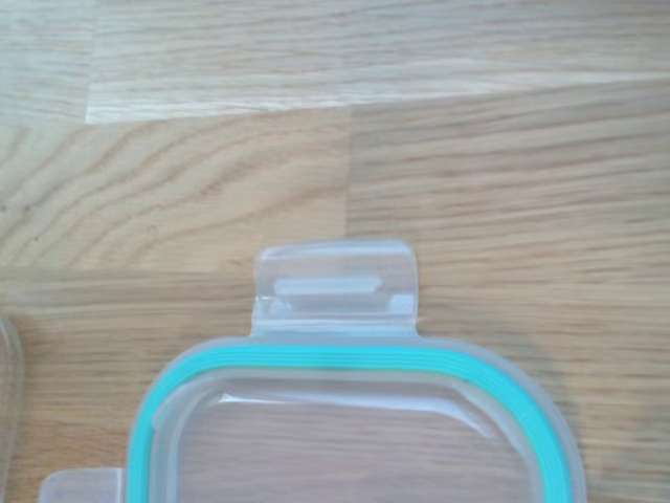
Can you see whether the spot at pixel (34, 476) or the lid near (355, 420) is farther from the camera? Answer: The spot at pixel (34, 476)
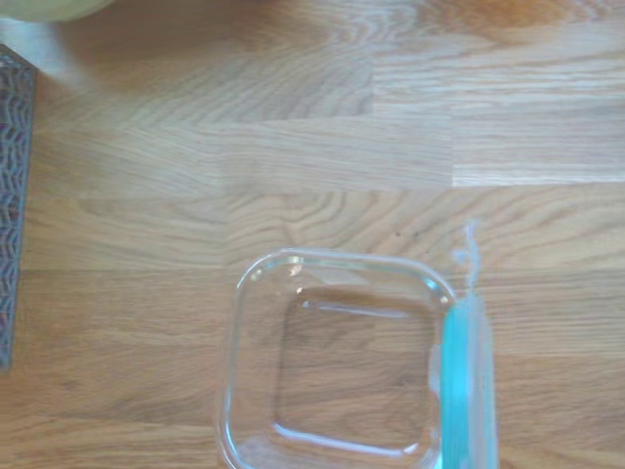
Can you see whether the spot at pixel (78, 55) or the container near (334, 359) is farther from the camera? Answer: The spot at pixel (78, 55)
